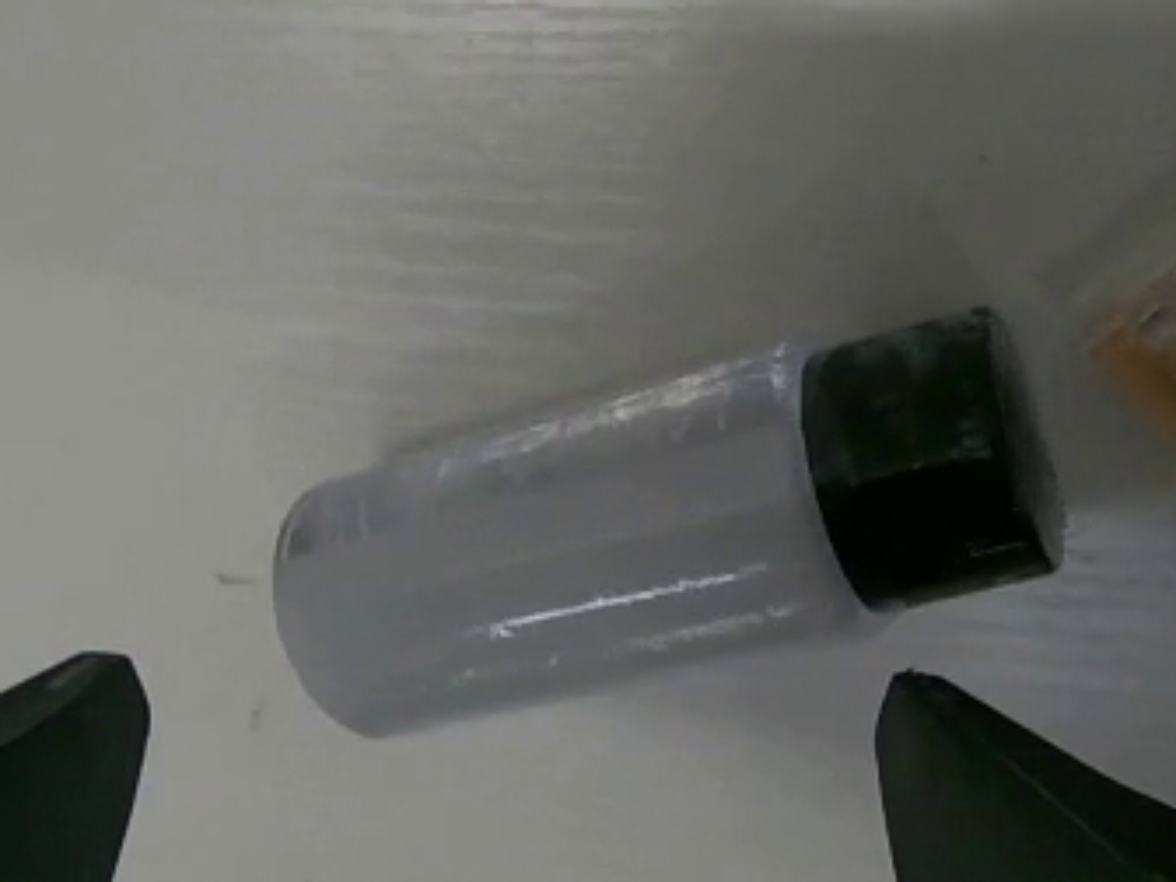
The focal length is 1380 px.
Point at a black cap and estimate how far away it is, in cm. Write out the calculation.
Pixel: (932, 477)
Edge pixels: (896, 334), (962, 592)
Size in pixels = √((962 − 896)² + (592 − 334)²) = 266 px
Physical size ≈ 2.8 cm
Depth = focal length × physical size / size in pixels = 1380 × 2.8 / 266 = 14.5 cm
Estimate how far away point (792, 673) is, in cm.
19.0
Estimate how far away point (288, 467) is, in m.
0.203
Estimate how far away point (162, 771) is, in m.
0.242
